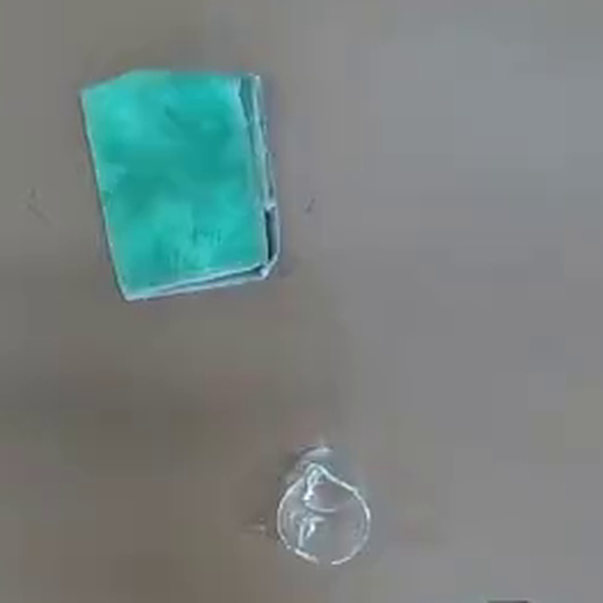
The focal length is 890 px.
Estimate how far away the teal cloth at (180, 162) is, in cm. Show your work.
Physical size ~ 14.4 cm
Edge pixels: (166, 72), (199, 285)
Size in pixels = sqrt((199 - 166)**2 + (285 - 72)**2) = 216 px
Distance from the camera = focal length * physical size / size in pixels = 890 * 14.4 / 216 = 59.3 cm
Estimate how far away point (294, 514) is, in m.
0.643
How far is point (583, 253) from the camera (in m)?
0.604
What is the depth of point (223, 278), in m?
0.617
